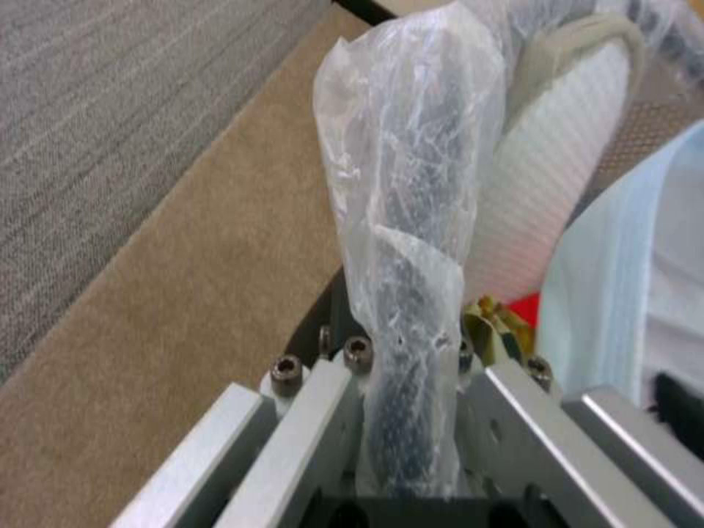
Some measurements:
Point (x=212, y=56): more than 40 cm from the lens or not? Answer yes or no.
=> Yes.
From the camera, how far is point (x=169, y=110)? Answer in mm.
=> Roughly 577 mm from the viewpoint.
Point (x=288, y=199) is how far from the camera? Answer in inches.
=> 22.4 in from the camera.
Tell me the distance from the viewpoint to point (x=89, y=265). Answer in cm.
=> The camera is 41.8 cm from point (x=89, y=265).
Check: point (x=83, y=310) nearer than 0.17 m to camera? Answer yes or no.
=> No.
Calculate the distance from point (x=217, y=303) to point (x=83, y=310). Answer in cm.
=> I get 14.1 cm.
